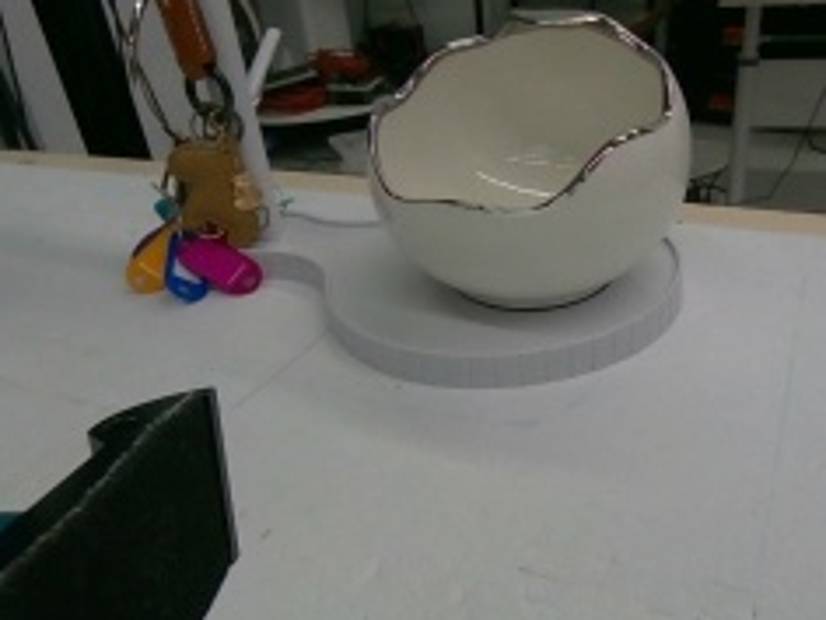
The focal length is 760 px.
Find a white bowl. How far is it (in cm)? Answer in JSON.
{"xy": [533, 131], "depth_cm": 35.7}
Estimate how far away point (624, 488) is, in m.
0.250
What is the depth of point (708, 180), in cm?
214.4
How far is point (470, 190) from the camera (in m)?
0.356
